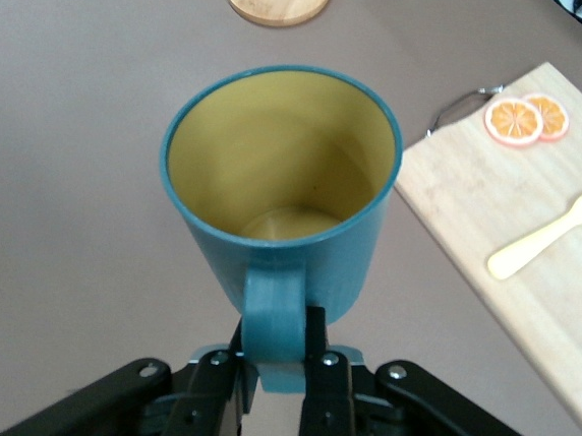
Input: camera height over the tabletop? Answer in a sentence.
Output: It's 38.3 cm up.
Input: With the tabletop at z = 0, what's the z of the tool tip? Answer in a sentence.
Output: I'd estimate 20.7 cm.
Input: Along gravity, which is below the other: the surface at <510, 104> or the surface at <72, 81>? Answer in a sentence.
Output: The surface at <72, 81> is lower.
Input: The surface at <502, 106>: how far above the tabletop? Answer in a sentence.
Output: Its height is 2.2 cm.
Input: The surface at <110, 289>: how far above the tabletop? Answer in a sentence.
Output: It's 0.0 cm up.
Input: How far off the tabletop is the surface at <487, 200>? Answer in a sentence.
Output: It's 1.6 cm up.
